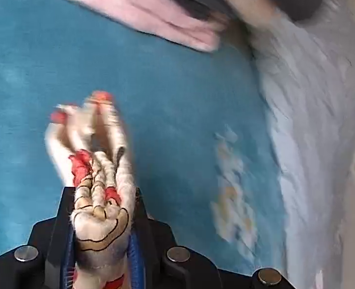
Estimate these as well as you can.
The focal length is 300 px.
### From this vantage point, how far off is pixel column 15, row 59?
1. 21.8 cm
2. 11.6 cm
1. 21.8 cm

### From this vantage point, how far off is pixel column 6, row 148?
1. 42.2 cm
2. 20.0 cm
2. 20.0 cm

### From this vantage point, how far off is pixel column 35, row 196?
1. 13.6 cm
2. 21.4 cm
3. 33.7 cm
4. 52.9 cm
2. 21.4 cm

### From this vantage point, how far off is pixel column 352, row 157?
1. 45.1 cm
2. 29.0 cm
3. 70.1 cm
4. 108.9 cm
4. 108.9 cm

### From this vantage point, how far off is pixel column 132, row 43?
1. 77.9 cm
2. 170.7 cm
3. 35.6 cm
3. 35.6 cm

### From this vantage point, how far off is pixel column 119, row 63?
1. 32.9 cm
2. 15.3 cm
1. 32.9 cm

